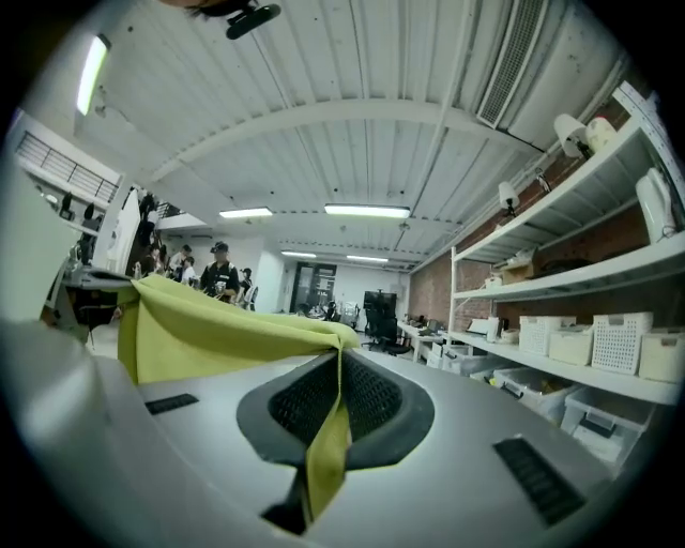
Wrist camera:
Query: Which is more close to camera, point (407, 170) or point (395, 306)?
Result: point (407, 170)
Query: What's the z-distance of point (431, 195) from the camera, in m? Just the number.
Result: 2.07
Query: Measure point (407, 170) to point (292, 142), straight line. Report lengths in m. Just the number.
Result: 1.40
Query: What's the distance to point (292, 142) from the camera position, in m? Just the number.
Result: 1.52
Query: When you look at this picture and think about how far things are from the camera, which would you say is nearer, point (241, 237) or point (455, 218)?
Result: point (455, 218)
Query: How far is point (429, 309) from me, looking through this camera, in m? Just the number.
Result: 3.61
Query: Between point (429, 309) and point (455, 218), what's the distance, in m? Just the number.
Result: 2.20
